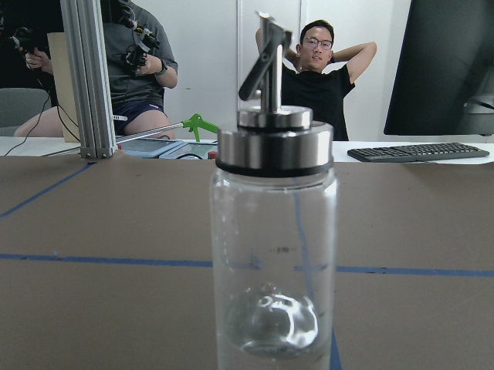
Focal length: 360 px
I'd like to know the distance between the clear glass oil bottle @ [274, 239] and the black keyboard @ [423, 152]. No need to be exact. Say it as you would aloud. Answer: one hundred fifteen centimetres
